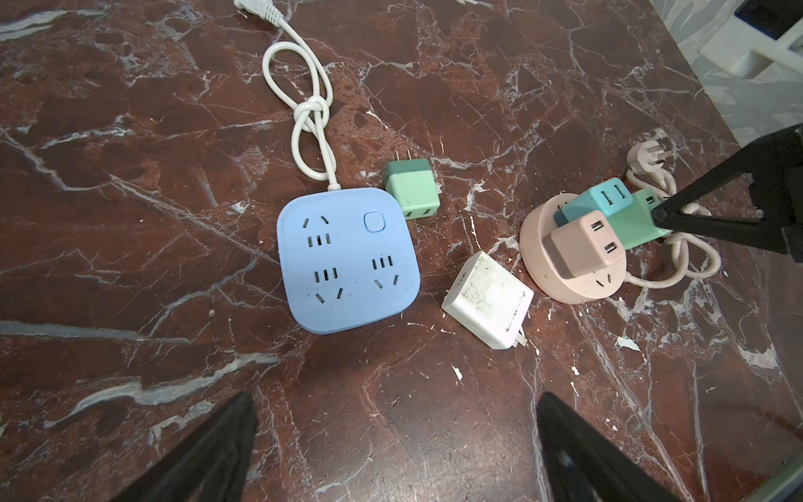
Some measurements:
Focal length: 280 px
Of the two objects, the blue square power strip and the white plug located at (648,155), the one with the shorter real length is the white plug.
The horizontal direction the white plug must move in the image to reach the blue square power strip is left.
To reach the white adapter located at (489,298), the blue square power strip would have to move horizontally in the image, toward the right.
